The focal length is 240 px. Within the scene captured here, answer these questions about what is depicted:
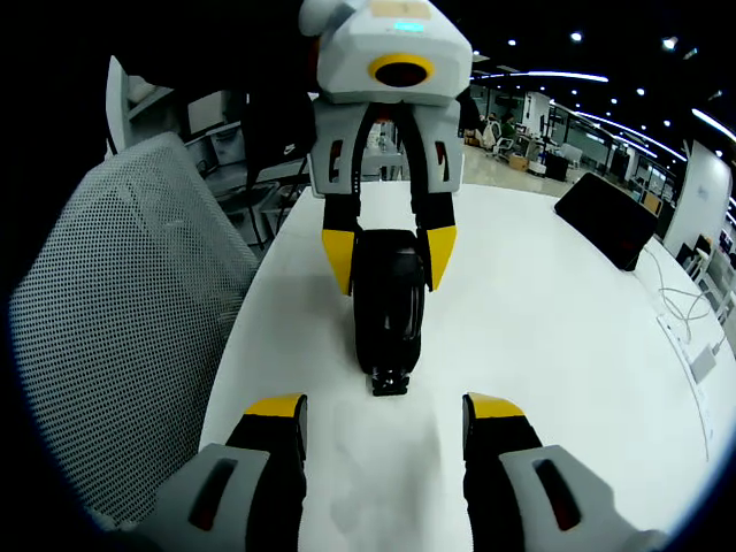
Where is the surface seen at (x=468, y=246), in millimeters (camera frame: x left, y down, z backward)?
(-119, -47, -298)

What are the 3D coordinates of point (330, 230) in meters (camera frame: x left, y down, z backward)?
(0.028, -0.032, -0.147)

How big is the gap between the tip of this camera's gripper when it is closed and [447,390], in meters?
0.059

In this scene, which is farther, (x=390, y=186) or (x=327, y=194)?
(x=390, y=186)

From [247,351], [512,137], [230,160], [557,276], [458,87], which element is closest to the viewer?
[458,87]

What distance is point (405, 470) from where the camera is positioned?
4.57 inches

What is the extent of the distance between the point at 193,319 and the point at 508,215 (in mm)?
477

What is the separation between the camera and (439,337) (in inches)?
7.66

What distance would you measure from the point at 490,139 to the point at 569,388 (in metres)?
5.062

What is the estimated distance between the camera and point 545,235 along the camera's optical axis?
33.6 centimetres

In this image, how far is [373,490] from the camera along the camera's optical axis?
106 millimetres

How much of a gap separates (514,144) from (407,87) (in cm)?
504.8

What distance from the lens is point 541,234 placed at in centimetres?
33.9

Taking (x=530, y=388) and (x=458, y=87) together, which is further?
(x=530, y=388)

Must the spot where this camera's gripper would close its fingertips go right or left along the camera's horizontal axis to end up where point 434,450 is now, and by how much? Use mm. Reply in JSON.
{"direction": "right", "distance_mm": 32}

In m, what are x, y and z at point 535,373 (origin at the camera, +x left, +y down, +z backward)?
(-0.131, 0.075, -0.161)

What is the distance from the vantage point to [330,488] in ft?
0.348

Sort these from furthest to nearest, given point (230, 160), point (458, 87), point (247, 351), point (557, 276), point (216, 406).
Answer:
point (230, 160), point (557, 276), point (247, 351), point (216, 406), point (458, 87)

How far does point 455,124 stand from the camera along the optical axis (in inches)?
4.82

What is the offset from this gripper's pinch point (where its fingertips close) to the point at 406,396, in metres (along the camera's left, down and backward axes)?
(-0.017, 0.017, -0.031)

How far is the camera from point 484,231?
1.084 ft

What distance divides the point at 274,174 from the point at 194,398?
97.1cm

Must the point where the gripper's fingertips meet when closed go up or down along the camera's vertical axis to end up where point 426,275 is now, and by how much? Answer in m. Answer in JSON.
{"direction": "up", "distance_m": 0.067}

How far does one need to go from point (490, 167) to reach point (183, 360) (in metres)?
4.223

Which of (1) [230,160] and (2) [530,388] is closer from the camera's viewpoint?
(2) [530,388]

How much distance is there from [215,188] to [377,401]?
1166 millimetres

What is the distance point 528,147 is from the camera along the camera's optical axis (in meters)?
3.404
